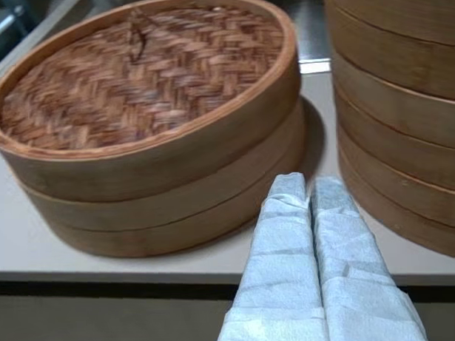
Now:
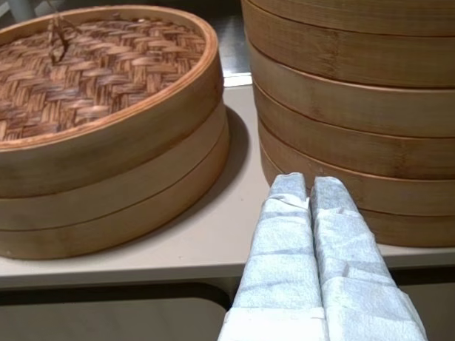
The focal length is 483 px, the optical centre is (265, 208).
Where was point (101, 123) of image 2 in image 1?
[179, 131]
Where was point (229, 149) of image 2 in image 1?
[304, 150]
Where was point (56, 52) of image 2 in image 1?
[134, 49]
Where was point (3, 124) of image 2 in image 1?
[85, 129]
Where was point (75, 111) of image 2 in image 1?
[153, 116]
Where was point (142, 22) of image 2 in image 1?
[218, 11]
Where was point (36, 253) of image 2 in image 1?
[116, 252]
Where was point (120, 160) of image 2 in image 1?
[197, 168]
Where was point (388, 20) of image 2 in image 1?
out of view
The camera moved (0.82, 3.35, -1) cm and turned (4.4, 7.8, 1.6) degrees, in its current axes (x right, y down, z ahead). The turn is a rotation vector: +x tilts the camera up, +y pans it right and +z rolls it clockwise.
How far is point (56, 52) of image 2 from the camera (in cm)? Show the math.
In image 1: (134, 49)
Lens distortion: small
With the camera's turn undone = (134, 49) rotated by (-4.4, -7.8, -1.6) degrees = (60, 87)
Parallax in y = 87 - 52 = 35 px
Pixels from centre = 87 - 208 = -121 px
Depth = (focal length * move down - pixels from centre * move ahead) / parallax = (483 * 3.35 - (-121) * (-1)) / 35 = (1618.05 - 121) / 35 = 1497.05 / 35 = 42.8 cm
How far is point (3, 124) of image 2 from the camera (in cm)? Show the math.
In image 1: (85, 129)
Lens distortion: small
With the camera's turn undone = (85, 129) rotated by (-4.4, -7.8, -1.6) degrees = (6, 169)
Parallax in y = 169 - 124 = 45 px
Pixels from centre = 169 - 208 = -39 px
Depth = (focal length * move down - pixels from centre * move ahead) / parallax = (483 * 3.35 - (-39) * (-1)) / 45 = (1618.05 - 39) / 45 = 1579.05 / 45 = 35.1 cm
